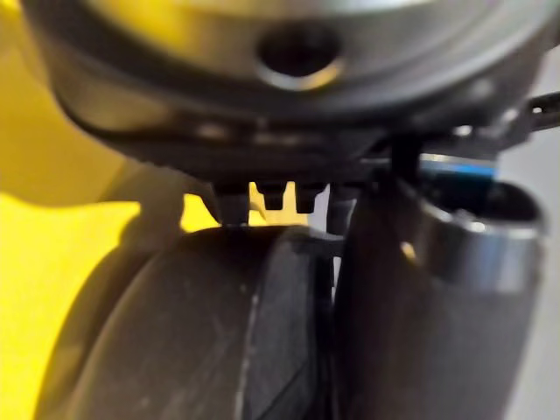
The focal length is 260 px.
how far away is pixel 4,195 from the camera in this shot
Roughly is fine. roughly 6cm
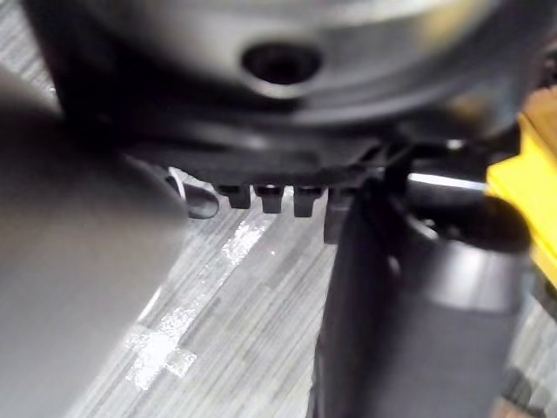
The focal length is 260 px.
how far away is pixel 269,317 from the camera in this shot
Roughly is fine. roughly 69cm
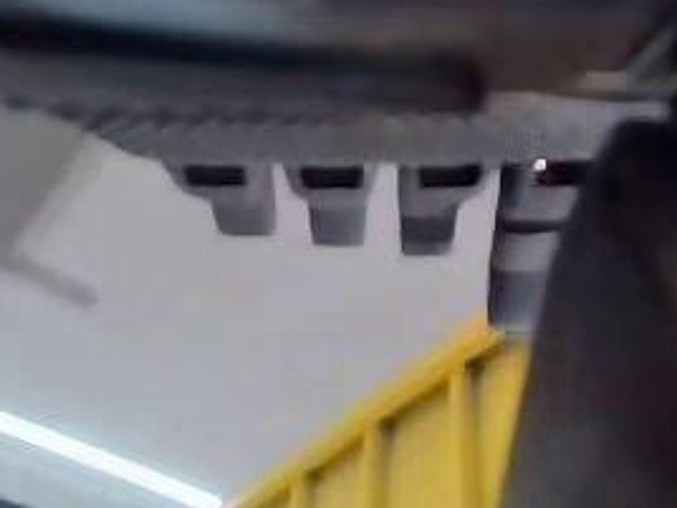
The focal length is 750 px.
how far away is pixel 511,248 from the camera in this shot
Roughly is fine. roughly 12cm
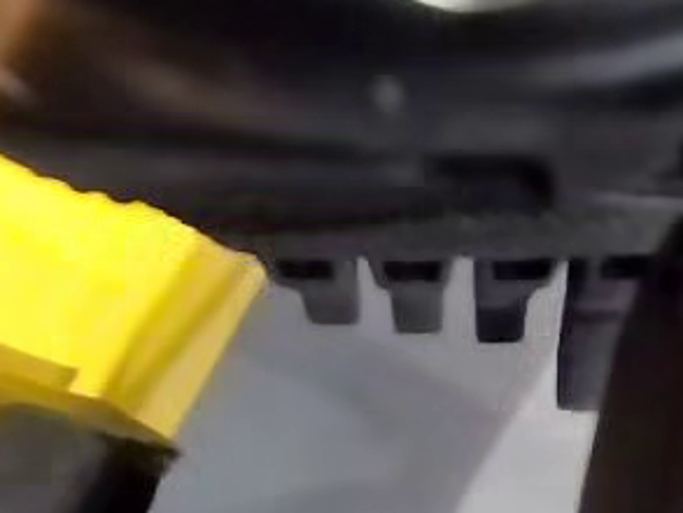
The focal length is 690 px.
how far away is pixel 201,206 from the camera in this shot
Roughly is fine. roughly 7cm
